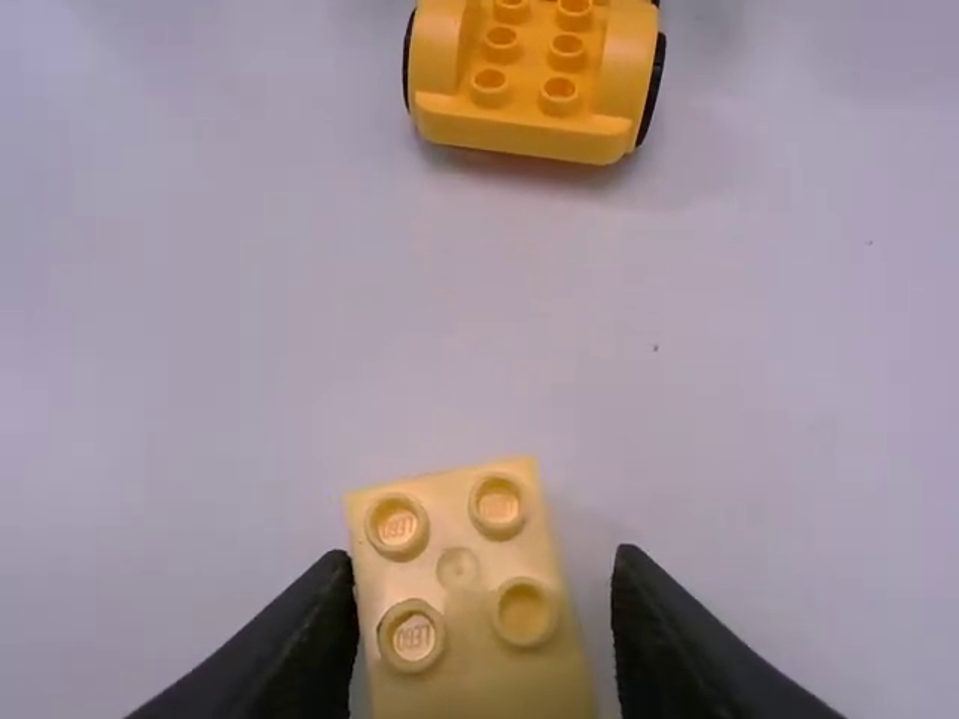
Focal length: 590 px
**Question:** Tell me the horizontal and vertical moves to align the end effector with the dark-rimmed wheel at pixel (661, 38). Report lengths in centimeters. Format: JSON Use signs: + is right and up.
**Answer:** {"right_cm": 4.1, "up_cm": 8.2}

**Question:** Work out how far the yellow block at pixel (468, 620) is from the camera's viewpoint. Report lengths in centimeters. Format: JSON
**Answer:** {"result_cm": 8.5}

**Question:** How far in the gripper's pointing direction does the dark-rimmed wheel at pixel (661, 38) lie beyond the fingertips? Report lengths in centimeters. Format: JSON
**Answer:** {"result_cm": 8.5}

